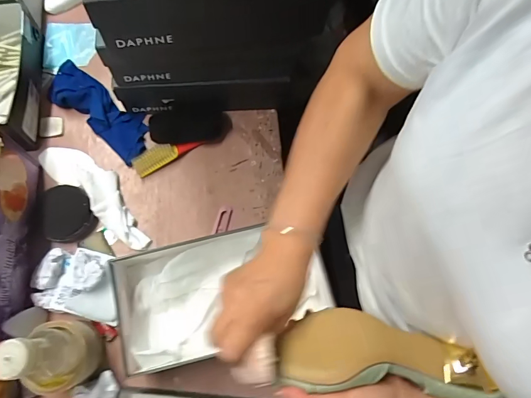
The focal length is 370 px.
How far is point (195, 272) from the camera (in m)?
0.520
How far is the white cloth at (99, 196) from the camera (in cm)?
62.8
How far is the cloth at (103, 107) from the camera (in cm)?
67.8
